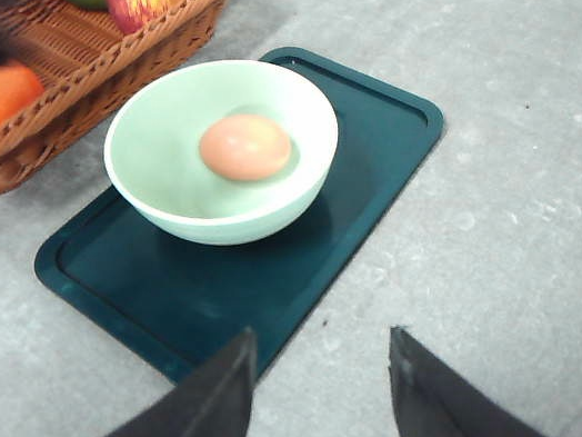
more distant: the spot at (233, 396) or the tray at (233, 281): The tray at (233, 281)
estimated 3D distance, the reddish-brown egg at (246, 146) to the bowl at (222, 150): 1.6 centimeters
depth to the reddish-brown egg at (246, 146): 32.0 centimeters
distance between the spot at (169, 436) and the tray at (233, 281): 23.0 centimeters
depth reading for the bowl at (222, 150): 32.3 centimeters
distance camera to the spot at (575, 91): 39.4 centimeters
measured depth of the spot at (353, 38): 44.7 centimeters
